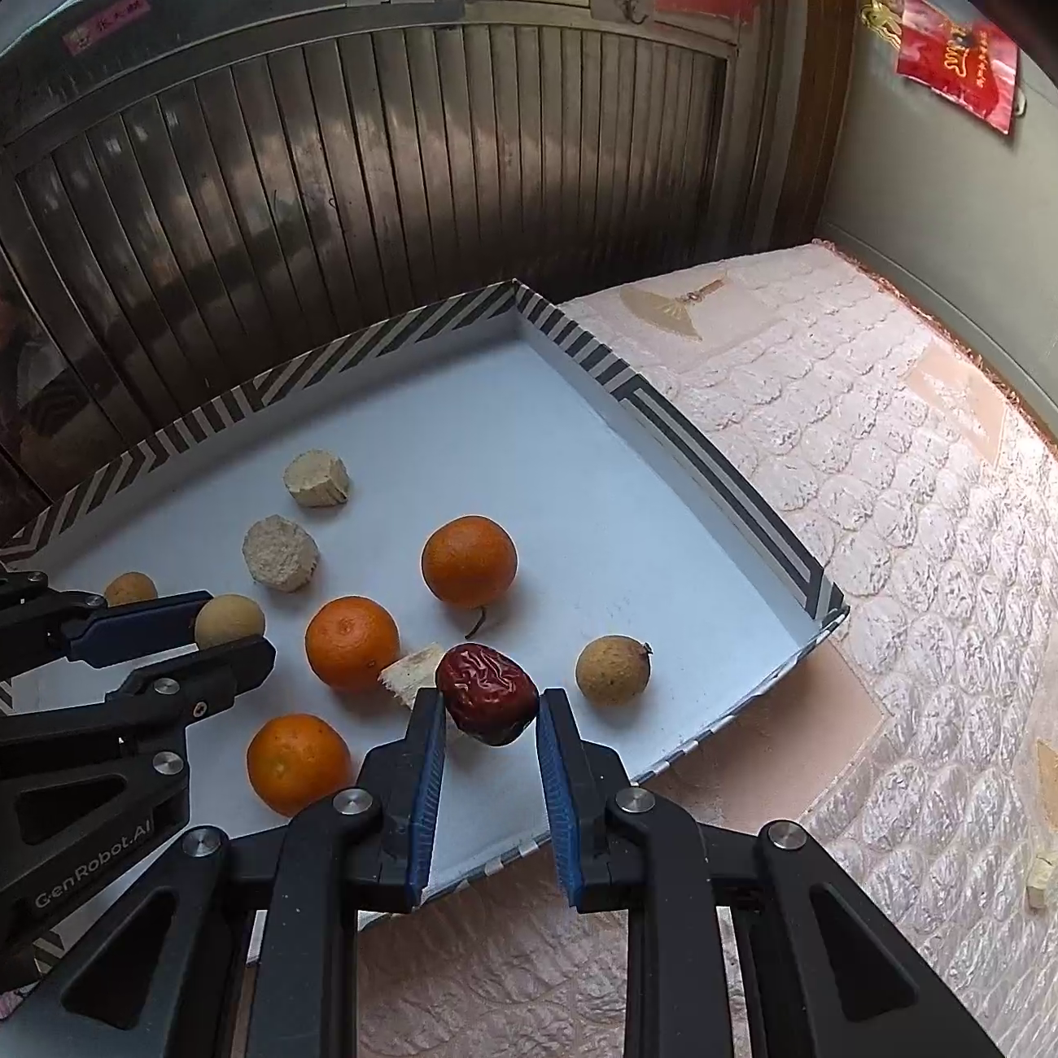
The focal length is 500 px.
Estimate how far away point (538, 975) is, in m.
0.12
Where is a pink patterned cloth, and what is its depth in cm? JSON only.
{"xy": [885, 530], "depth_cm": 19.0}
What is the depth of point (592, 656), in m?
0.15
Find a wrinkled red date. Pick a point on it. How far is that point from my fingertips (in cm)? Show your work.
Where the fingertips would meet: pixel (484, 715), depth ≈ 12.9 cm
Wrinkled red date: pixel (488, 692), depth ≈ 11.6 cm
Forward = object depth - fingertip depth = 11.6 - 12.9 = -1.3 cm
Right of the fingertips ≈ 0.1 cm
Down from the fingertips ≈ -0.9 cm
Total distance = √(forward² + right² + down²) = √((-1.3)² + 0.1² + (-0.9)²) = 1.6 cm
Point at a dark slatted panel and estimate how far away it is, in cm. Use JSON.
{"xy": [316, 204], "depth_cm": 24.5}
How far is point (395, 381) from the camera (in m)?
0.25
